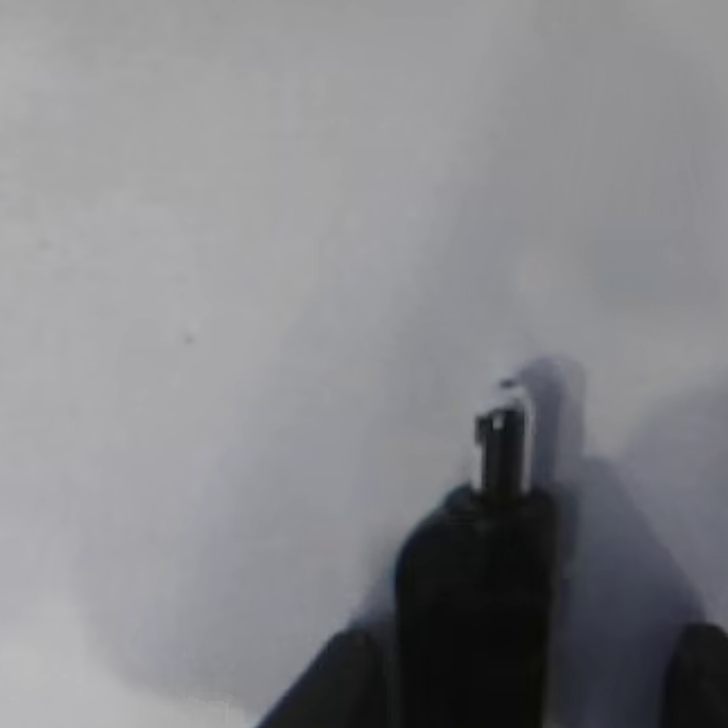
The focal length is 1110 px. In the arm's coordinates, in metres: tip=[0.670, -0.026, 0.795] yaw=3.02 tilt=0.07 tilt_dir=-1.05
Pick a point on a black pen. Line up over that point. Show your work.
Black pen: at (475, 722)
Spot straight below the gripper: (517, 659)
Error right in the picture: about -0.004 m
Error up in the picture: about 0.000 m
Picture right, in the arm's axes = (cos(yaw), sin(yaw)) = (cos(3.02), sin(3.02)) = (-0.993, 0.121)
Picture up, in the arm's axes = (-sin(yaw), cos(yaw)) = (-0.121, -0.993)
Move = error right * picture right + error up * picture up = -0.004 * (-0.993, 0.121) + 0.000 * (-0.121, -0.993) = (0.004, 0.000) m
Goal = tip + move = (0.670, -0.026) + (0.004, 0.000) = (0.674, -0.026) m
Length of the move = sqrt(0.004^2 + 0.000^2) = 0.004 m
Lined up before moving (within 0.02 m)? 0.004 < 0.02, so yes
